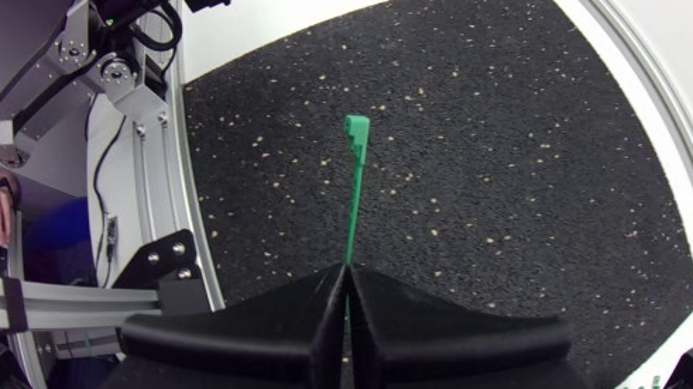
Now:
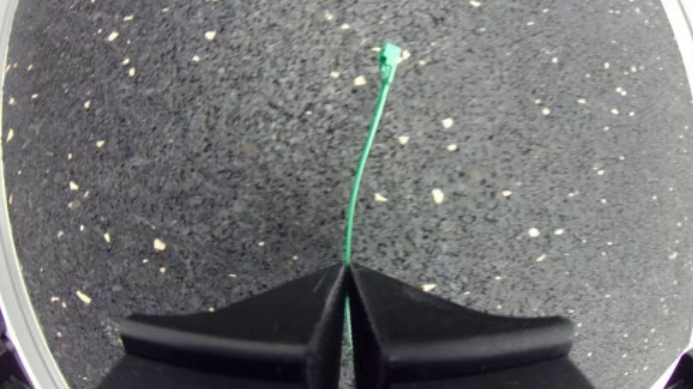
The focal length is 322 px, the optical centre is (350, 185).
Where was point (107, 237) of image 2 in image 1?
[290, 274]
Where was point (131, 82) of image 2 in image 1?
[293, 205]
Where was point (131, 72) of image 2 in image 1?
[292, 201]
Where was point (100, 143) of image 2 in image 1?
[282, 233]
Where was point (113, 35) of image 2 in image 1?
[276, 184]
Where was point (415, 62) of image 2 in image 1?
[415, 177]
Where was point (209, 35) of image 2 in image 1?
[326, 182]
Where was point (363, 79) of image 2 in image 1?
[394, 191]
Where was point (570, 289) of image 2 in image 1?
[528, 267]
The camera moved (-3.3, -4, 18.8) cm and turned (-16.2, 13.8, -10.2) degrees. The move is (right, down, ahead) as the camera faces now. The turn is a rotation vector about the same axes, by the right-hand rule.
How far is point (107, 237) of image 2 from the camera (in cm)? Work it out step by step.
Same point in image 1: (290, 274)
Lens distortion: too large to triangulate
Estimated depth ≈ 11.6 cm
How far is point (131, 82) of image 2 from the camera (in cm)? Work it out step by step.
Same point in image 1: (293, 205)
Lens distortion: too large to triangulate
Estimated depth ≈ 11.7 cm
